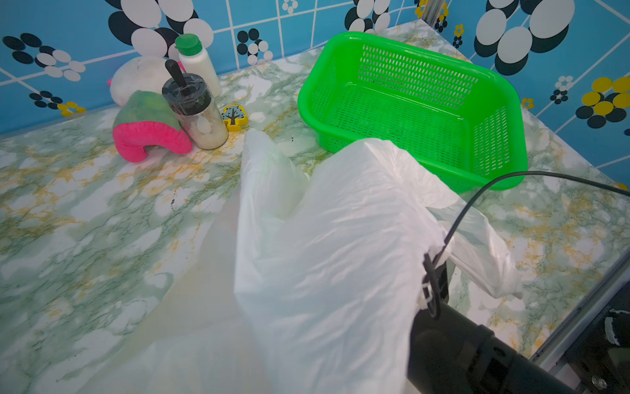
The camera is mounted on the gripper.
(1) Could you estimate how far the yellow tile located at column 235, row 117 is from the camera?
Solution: approximately 44.1 centimetres
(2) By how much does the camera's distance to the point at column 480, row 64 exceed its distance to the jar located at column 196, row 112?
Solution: approximately 30.7 centimetres
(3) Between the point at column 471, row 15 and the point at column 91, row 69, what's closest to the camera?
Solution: the point at column 91, row 69
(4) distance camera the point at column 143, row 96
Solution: approximately 37.2 centimetres
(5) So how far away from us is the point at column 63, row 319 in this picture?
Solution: approximately 29.0 centimetres
